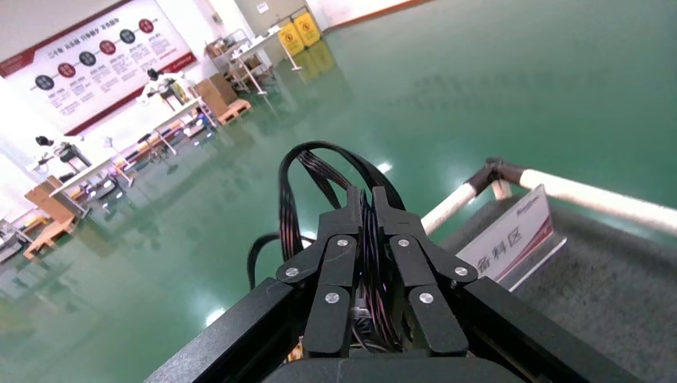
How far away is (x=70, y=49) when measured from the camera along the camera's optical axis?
7.16 meters

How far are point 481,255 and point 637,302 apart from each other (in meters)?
0.20

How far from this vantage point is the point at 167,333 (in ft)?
8.28

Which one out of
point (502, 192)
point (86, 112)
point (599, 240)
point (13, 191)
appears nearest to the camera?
point (599, 240)

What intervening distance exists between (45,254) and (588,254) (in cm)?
720.0

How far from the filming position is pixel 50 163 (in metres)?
6.55

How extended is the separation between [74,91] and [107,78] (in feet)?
2.25

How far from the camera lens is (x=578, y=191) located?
52.4 centimetres

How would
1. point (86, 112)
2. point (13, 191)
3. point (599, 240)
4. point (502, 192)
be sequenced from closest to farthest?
point (599, 240), point (502, 192), point (13, 191), point (86, 112)

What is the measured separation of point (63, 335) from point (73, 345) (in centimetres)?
33.5

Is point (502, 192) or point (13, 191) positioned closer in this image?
point (502, 192)

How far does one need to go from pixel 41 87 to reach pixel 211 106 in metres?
3.25

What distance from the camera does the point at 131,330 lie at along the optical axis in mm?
2748

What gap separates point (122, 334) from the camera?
274.1 cm

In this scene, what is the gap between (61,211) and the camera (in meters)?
6.09

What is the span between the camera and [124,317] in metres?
2.94

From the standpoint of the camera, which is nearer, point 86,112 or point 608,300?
point 608,300

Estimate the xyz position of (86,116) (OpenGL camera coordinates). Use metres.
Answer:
(-5.510, 1.710, -7.468)

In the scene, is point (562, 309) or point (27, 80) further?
point (27, 80)

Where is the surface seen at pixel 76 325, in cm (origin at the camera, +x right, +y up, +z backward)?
(-246.0, -121.1, -320.2)

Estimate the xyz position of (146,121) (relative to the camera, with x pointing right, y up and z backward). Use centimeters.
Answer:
(-443.0, 167.1, -787.9)

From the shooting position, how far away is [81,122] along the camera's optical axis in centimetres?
743.6

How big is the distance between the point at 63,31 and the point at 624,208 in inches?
375.93
